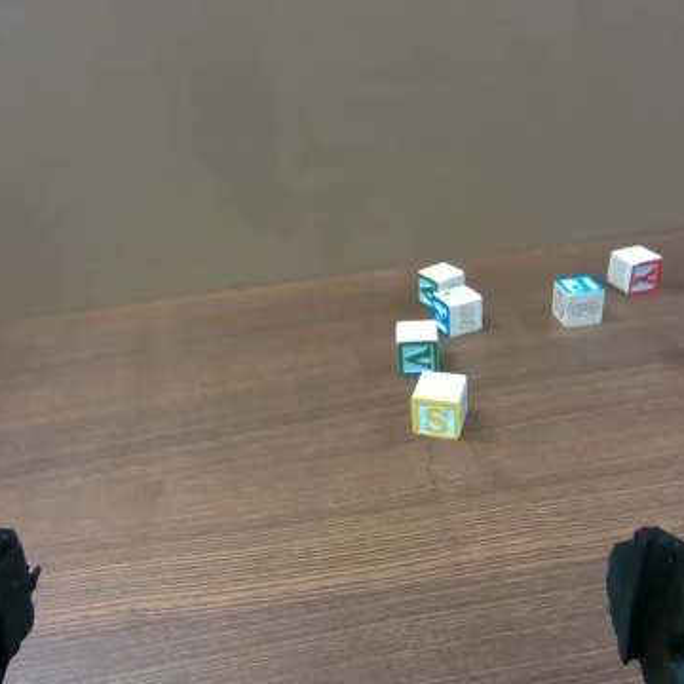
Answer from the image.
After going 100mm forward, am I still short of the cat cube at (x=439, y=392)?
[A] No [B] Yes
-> [B]
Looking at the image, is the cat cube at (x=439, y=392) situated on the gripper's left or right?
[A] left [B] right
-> [B]
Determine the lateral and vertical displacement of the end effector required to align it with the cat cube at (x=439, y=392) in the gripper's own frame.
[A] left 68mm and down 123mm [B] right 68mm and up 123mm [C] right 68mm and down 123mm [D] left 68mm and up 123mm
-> [C]
